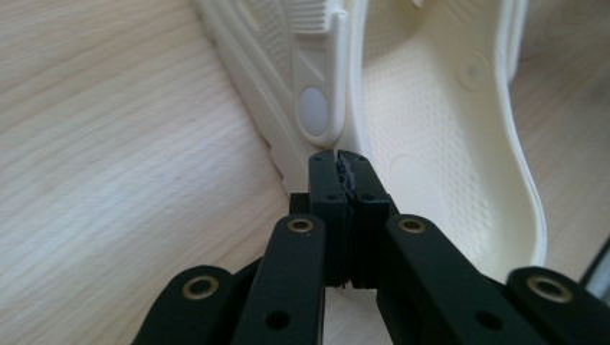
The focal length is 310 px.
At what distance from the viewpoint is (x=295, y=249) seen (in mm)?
67

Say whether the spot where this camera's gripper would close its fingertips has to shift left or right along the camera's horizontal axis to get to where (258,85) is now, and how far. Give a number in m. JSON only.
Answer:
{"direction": "left", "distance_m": 0.030}

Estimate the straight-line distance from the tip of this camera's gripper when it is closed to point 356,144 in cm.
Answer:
1.5

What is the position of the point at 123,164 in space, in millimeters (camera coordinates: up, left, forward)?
(4, 78, 134)

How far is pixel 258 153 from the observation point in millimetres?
151

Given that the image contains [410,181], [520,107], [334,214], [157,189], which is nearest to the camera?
[334,214]

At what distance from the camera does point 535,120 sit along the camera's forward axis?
210 millimetres

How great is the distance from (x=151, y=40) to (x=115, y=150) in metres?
0.057

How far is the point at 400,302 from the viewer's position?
0.074m

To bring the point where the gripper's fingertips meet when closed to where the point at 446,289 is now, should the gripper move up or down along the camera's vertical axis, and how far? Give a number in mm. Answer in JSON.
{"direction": "down", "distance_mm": 19}

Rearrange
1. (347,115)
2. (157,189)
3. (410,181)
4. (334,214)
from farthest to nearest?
(410,181) → (157,189) → (347,115) → (334,214)

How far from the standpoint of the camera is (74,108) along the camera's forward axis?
134 millimetres

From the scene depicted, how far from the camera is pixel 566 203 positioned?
0.199 m

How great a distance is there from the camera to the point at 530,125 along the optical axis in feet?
0.679

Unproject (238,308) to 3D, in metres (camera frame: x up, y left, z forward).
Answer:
(-0.027, 0.013, 0.062)

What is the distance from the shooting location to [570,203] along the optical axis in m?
0.200

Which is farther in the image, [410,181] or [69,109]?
[410,181]

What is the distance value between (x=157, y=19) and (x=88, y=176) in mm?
84

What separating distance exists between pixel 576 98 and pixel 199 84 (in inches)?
10.28

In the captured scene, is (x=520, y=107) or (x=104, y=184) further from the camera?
(x=520, y=107)

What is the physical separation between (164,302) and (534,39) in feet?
0.951

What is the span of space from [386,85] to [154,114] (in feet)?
0.426

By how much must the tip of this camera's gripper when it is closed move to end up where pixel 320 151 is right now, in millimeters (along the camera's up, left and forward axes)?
(10, 4, 10)

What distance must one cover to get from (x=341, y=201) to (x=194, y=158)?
0.287 ft

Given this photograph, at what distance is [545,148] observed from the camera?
206mm

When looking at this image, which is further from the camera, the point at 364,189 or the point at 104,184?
the point at 104,184

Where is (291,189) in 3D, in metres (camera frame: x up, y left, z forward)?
(-0.008, 0.006, 0.147)
